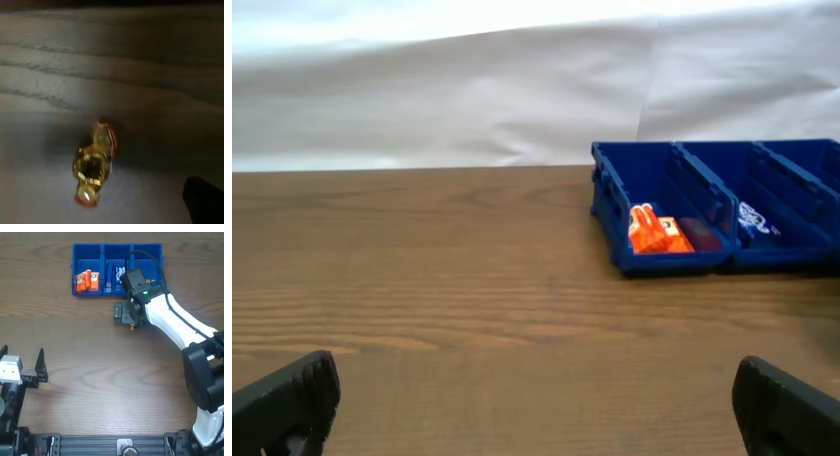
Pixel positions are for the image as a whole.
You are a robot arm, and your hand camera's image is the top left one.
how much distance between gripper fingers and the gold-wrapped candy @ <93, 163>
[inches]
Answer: 0.9 in.
